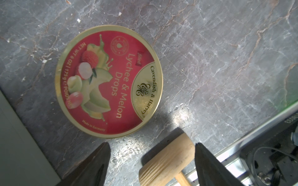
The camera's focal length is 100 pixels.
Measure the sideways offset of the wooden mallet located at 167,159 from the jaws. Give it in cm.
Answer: right: 2.0cm
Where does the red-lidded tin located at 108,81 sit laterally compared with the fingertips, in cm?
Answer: left: 3.8cm
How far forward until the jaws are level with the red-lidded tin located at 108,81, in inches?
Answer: 1.1in
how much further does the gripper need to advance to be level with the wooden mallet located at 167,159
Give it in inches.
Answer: 0.4in
